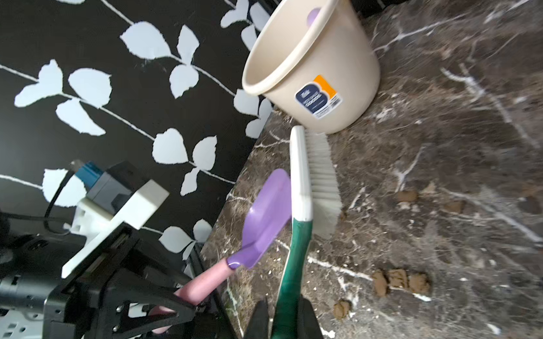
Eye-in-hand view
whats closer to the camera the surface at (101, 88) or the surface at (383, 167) the surface at (383, 167)
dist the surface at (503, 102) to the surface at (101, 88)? 29.2 inches
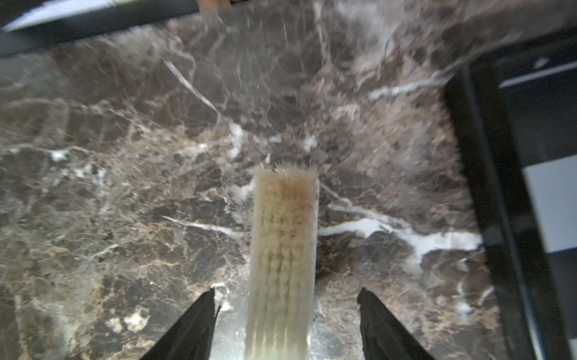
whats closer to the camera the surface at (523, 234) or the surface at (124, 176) the surface at (523, 234)
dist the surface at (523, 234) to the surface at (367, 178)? 2.5 inches
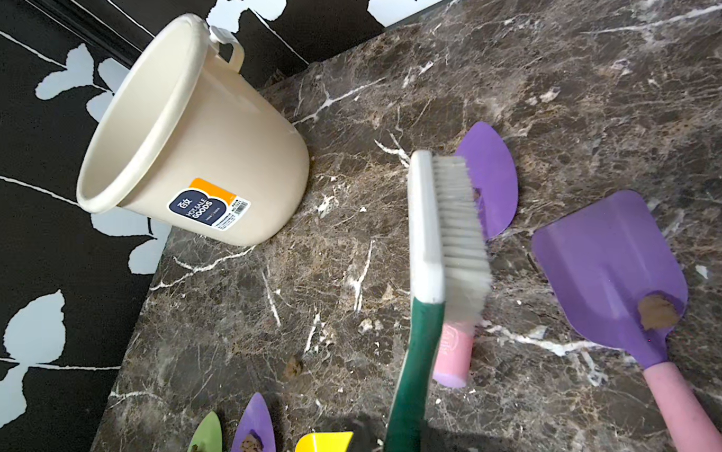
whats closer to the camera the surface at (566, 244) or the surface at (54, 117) the surface at (566, 244)
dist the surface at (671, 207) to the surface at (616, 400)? 4.8 inches
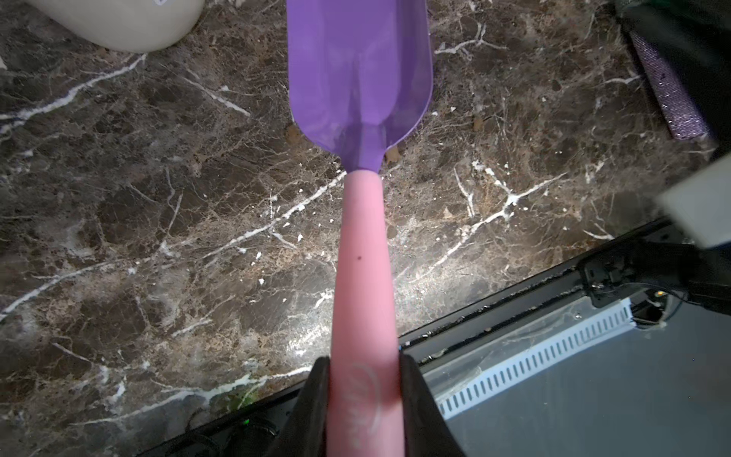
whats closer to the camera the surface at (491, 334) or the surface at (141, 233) the surface at (141, 233)
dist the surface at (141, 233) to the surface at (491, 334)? 18.7 inches
